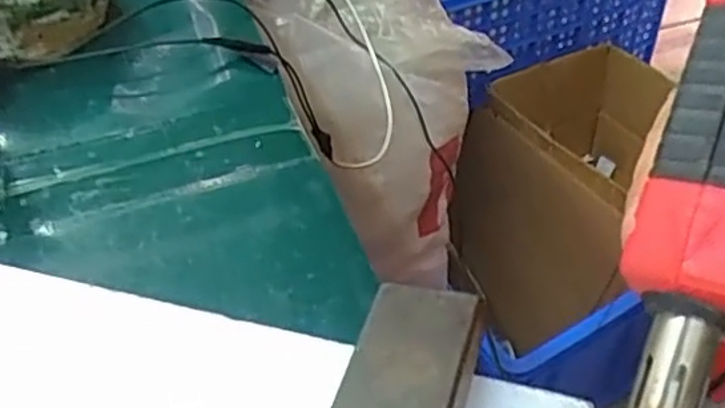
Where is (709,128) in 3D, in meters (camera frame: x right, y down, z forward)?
(0.071, -0.015, 0.153)

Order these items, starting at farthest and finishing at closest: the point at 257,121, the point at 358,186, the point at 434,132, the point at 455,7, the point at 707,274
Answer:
the point at 455,7 → the point at 434,132 → the point at 358,186 → the point at 257,121 → the point at 707,274

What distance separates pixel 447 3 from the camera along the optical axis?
3.367 feet

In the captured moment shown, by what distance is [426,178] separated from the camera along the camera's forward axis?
30.55 inches

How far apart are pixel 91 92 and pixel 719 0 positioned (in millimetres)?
288

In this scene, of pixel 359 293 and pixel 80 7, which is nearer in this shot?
pixel 359 293

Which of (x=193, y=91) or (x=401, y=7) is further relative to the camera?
(x=401, y=7)

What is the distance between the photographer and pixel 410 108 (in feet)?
2.41

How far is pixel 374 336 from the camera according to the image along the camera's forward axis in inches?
8.43

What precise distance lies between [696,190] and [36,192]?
26.4 cm

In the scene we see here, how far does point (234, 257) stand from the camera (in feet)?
0.99

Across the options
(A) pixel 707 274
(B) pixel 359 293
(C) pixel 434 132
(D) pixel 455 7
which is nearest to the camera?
(A) pixel 707 274

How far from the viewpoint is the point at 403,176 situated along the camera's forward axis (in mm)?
741

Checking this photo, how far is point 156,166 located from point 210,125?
31mm

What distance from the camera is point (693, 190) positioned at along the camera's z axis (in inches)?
5.89

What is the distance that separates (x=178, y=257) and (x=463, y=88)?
610mm

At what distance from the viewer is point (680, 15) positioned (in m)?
1.64

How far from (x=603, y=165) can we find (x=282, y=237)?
1.08 metres

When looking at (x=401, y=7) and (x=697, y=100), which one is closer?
(x=697, y=100)

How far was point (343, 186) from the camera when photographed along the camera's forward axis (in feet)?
2.29

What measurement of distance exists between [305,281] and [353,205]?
42.6 cm

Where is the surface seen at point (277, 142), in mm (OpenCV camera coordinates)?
(-36, -27, 346)

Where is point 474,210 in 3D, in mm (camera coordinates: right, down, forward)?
(163, 9, 1132)
